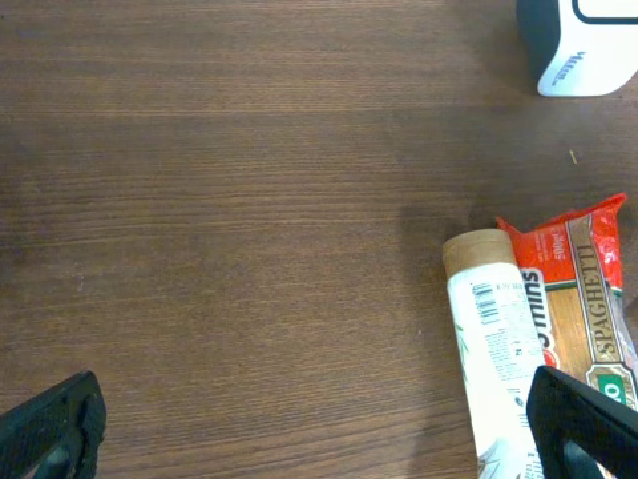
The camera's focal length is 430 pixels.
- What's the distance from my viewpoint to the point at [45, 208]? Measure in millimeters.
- Approximately 321 mm
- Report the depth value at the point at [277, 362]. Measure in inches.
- Approximately 11.6 in
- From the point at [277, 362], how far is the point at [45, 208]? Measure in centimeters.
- Approximately 20.8 cm
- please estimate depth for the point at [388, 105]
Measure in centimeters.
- Approximately 38.4 cm
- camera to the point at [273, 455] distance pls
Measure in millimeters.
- Approximately 274 mm
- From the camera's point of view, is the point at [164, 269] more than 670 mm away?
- No
